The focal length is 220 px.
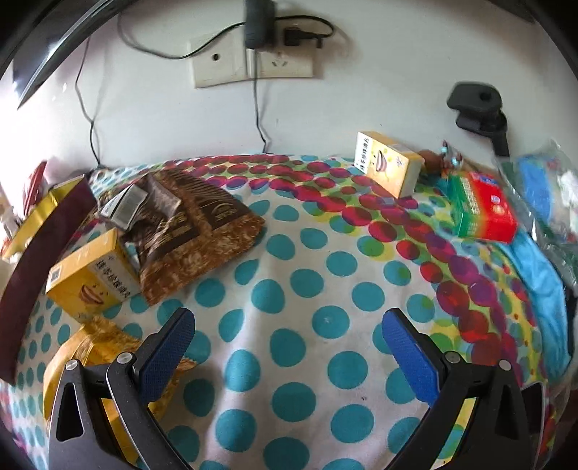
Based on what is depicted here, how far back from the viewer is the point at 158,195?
152 millimetres

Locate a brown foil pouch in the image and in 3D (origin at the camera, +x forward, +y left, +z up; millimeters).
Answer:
[195,231], at (153, 68, 10)

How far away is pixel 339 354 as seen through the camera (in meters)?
0.122

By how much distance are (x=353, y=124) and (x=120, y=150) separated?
44.0 cm

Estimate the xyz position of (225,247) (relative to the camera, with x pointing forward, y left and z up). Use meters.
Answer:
(0.168, 0.049, -0.002)

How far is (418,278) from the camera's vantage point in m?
0.155

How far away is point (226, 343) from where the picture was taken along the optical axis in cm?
12.9

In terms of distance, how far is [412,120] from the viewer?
24.2 centimetres

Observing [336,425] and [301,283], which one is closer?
[336,425]

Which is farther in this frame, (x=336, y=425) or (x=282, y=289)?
(x=282, y=289)

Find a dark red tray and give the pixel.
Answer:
(39,263)

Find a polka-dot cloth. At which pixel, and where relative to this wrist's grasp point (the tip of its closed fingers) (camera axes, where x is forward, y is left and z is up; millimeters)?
(299, 325), offset (8, -6, -15)

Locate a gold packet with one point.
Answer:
[90, 361]

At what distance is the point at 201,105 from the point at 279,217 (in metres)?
0.232

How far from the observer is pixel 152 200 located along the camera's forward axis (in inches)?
5.98

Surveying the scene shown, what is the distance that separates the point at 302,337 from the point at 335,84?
11.43 inches

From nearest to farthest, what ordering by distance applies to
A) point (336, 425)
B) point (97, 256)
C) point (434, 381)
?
point (434, 381)
point (336, 425)
point (97, 256)

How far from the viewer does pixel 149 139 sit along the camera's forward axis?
312mm

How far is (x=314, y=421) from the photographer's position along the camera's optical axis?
0.094 meters

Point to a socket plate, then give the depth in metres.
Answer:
[252, 61], 0.211 metres

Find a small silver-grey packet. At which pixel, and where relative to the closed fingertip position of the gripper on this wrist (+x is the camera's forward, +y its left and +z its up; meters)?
[126,206], offset (0.018, 0.136, 0.069)

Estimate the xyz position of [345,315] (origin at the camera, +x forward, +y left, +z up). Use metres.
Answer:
(0.140, -0.038, -0.046)

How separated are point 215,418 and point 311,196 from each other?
21.5cm
